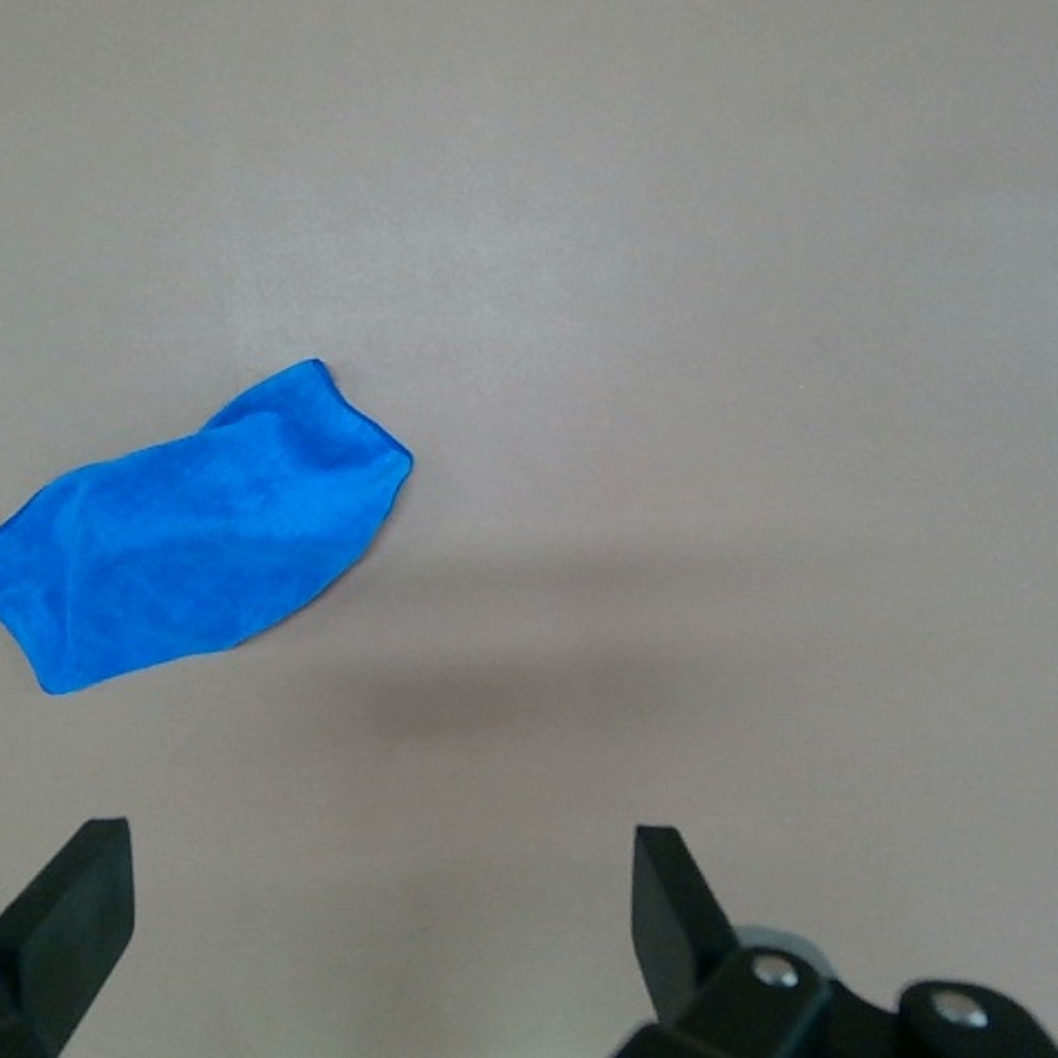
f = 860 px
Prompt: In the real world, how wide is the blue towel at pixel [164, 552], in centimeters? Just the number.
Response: 13.6

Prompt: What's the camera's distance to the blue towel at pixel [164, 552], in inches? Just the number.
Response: 21.7

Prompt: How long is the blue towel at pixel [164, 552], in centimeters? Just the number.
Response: 29.0

